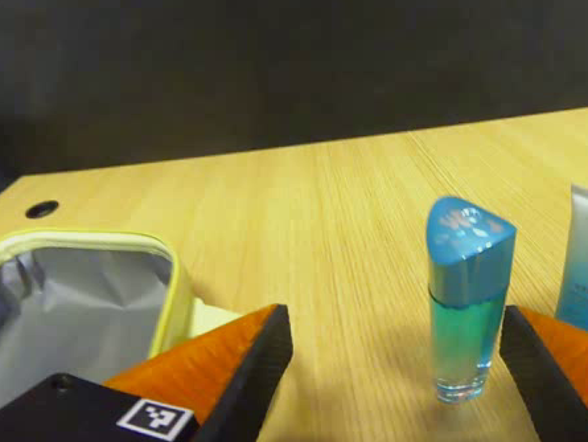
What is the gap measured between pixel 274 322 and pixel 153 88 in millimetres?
536

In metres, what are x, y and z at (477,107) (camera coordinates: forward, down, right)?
(0.609, -0.202, 0.293)

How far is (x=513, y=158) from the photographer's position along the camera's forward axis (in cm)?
51.5

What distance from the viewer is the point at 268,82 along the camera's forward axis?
57.8 cm

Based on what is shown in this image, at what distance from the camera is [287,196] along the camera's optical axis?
0.54 metres

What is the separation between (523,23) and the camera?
0.50 metres

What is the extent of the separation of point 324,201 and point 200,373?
0.41 meters

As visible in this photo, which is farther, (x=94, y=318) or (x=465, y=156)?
(x=465, y=156)

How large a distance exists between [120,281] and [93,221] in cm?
21.5

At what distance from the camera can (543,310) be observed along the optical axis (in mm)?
298

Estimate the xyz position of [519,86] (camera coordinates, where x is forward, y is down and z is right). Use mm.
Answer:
(577, -238, 361)

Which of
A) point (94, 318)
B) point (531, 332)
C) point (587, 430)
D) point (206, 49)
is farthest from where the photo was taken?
point (206, 49)

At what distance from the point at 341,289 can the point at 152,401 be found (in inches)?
11.74

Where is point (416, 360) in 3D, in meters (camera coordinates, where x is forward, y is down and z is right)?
(0.296, 0.123, 0.084)

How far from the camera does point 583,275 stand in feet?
0.63

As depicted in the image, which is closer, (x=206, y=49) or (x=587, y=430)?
(x=587, y=430)

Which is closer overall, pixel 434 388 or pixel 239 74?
pixel 434 388

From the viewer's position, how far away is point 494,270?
0.15m

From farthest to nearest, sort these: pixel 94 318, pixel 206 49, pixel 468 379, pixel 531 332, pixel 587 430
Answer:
1. pixel 206 49
2. pixel 94 318
3. pixel 468 379
4. pixel 531 332
5. pixel 587 430

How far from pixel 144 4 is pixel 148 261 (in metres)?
0.39

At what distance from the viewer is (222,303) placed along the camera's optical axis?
386 millimetres

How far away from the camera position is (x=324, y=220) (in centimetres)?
48.0

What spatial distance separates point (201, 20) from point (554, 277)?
0.55 m
